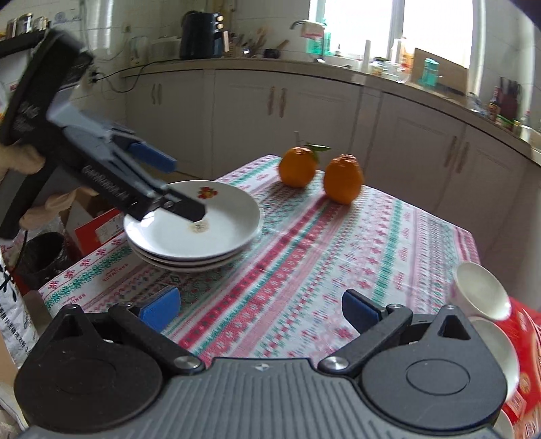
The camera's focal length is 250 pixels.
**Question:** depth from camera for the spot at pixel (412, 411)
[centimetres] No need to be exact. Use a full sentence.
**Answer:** From the viewpoint of this photo, the spot at pixel (412, 411) is 3 centimetres away.

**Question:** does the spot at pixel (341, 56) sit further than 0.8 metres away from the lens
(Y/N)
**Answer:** Y

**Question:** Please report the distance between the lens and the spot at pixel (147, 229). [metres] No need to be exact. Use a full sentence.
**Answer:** The estimated depth of the spot at pixel (147, 229) from the camera is 0.32 metres.

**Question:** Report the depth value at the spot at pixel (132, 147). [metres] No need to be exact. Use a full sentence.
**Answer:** From where the picture was taken, the spot at pixel (132, 147) is about 0.22 metres away.

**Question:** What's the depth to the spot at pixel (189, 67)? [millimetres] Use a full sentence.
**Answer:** The spot at pixel (189, 67) is at a depth of 1135 millimetres.

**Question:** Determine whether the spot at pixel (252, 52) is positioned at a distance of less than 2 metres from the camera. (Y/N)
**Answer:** Y

